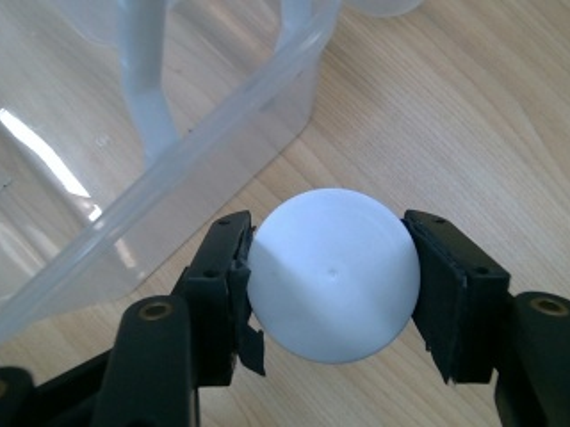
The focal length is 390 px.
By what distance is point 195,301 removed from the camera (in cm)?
7.3

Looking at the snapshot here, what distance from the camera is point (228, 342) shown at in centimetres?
7.5

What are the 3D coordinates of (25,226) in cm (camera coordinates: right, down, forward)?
(-14.2, 0.7, 21.5)

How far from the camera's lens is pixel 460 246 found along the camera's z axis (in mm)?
81

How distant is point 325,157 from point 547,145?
0.415 ft

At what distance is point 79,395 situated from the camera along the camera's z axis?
6.4 cm

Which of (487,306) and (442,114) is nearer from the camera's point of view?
(487,306)

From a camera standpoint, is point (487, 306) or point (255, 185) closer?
point (487, 306)

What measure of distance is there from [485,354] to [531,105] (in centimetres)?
19.8

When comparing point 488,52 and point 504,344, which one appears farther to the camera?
point 488,52

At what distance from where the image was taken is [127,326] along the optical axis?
65 mm

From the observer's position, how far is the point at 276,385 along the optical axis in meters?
0.200

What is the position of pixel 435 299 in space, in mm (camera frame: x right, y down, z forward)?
(32, 18, 81)

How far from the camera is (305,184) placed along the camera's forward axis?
21.4cm

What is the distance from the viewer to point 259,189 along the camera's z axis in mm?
214

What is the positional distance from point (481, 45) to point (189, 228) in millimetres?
198

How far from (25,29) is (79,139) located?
77 millimetres

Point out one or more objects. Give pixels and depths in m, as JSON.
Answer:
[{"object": "white ball", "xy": [333, 274], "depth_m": 0.087}]
